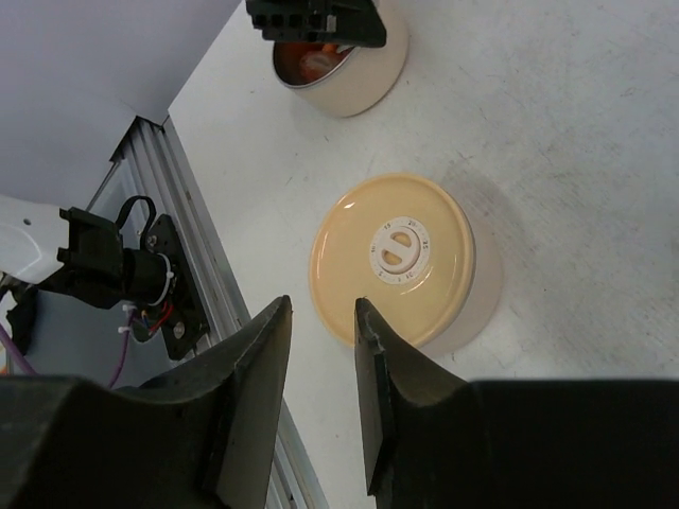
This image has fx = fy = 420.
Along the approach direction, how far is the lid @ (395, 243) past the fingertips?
0.091 m.

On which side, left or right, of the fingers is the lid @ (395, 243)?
Right.

